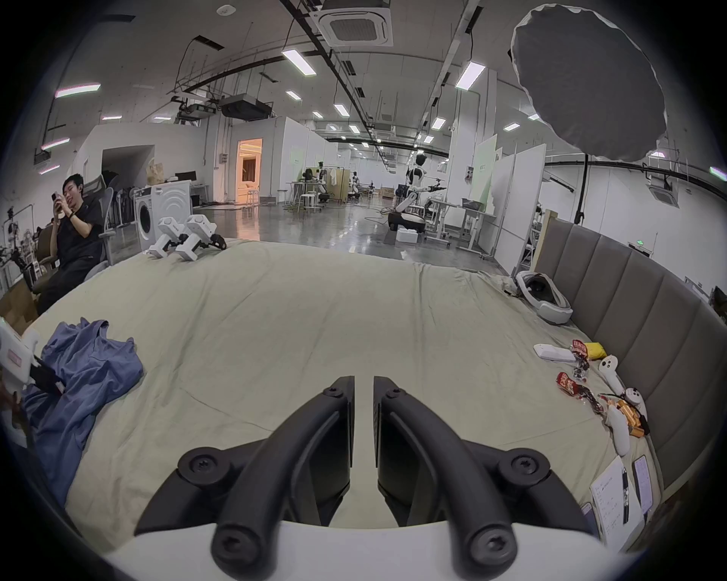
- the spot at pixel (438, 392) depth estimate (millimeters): 319
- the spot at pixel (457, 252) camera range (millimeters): 3335
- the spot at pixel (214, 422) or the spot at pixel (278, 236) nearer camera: spot at pixel (214, 422)
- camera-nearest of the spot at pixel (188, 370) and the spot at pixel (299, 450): spot at pixel (299, 450)
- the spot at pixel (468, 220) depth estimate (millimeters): 4169
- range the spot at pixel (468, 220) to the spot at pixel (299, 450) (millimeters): 4972
